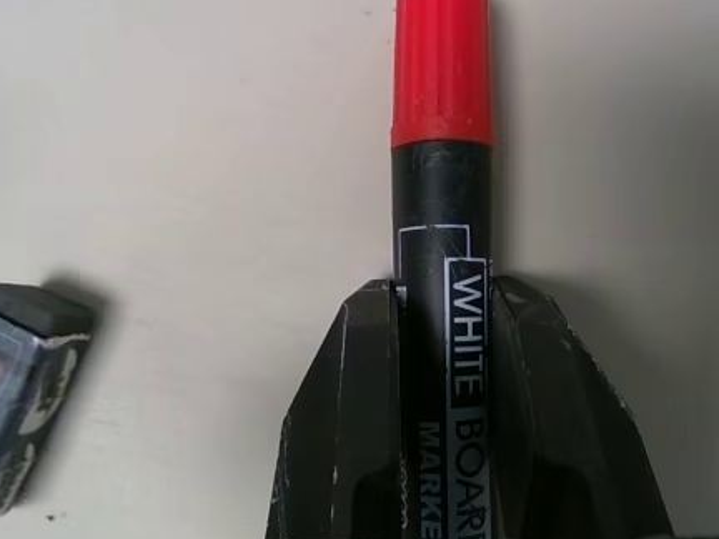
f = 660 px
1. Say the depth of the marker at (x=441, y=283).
10.7 centimetres
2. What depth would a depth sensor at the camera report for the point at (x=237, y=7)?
12.8 centimetres
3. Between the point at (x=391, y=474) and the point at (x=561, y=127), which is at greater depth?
the point at (x=561, y=127)
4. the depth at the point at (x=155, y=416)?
12.6 centimetres
